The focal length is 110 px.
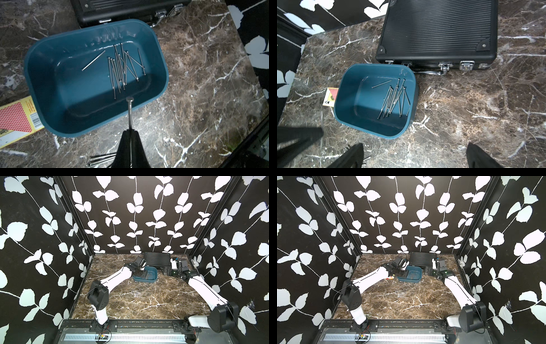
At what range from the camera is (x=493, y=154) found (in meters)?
0.211

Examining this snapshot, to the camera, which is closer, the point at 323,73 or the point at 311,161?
the point at 311,161

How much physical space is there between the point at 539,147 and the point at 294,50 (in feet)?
3.303

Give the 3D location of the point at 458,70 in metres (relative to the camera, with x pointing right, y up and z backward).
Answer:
(0.125, 0.034, -0.279)

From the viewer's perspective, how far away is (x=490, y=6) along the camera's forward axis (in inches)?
9.09

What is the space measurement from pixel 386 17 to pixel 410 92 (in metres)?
0.228

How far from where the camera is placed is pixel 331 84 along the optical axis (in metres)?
0.450

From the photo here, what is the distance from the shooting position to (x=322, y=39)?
563 millimetres

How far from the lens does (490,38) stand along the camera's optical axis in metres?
0.211

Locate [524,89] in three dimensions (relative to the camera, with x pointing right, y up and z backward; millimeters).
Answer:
(239, -11, -220)

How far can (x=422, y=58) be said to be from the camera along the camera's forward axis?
0.860 ft

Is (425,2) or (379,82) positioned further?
(379,82)

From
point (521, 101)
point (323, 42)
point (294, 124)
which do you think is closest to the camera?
point (521, 101)

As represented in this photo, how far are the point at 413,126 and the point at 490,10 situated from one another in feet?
1.003

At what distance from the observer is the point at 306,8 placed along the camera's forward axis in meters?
0.486

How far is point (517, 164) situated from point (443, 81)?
21.2 cm

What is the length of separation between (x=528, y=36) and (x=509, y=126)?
0.646 ft

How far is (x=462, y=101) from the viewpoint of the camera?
10.08 inches

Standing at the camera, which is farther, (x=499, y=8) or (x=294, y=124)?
(x=294, y=124)

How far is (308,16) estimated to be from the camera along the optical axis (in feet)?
1.713

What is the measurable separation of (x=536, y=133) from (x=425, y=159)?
0.228m

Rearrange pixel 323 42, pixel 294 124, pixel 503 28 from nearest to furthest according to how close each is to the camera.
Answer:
pixel 503 28
pixel 294 124
pixel 323 42

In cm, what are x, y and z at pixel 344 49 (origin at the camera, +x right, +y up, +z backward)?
(-29.7, 14.1, -48.0)
